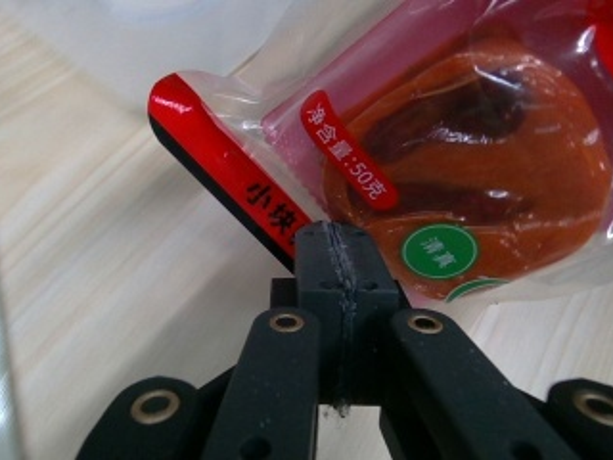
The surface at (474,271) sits 11.4 centimeters from the camera.
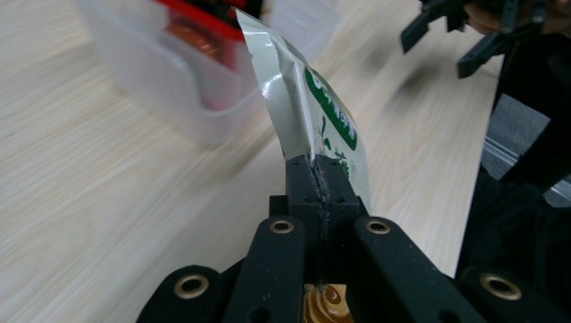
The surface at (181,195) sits 22.3 centimeters from the camera.
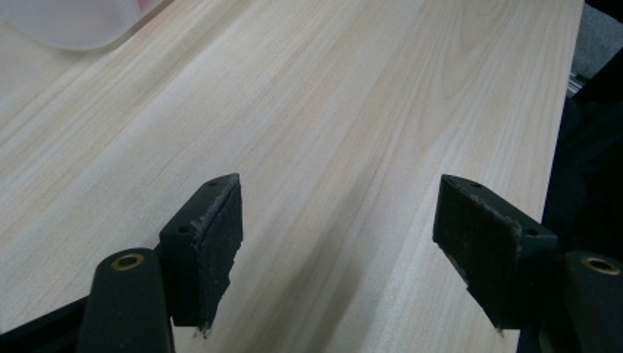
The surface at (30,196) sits 11.9 centimeters from the camera.
